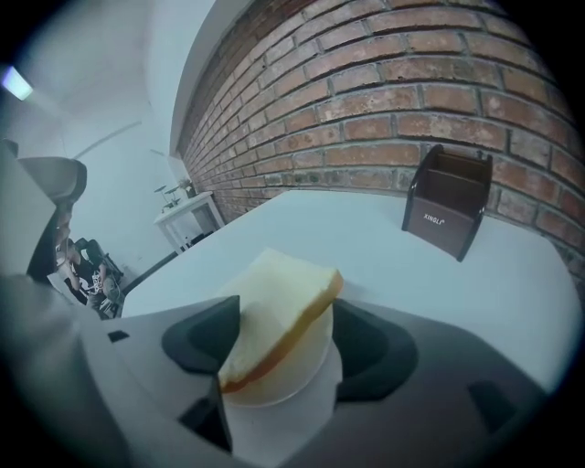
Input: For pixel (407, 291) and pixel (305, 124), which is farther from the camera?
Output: Pixel (305, 124).
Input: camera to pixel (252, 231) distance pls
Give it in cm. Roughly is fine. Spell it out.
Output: Thirty centimetres.
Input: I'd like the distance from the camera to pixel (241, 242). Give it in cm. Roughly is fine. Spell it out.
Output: Twenty-seven centimetres.
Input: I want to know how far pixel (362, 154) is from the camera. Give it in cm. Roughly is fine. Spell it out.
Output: Twenty-eight centimetres.
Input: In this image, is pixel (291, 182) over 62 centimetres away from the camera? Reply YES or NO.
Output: NO.
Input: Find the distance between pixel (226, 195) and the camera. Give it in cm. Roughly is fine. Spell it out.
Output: Ninety-eight centimetres.
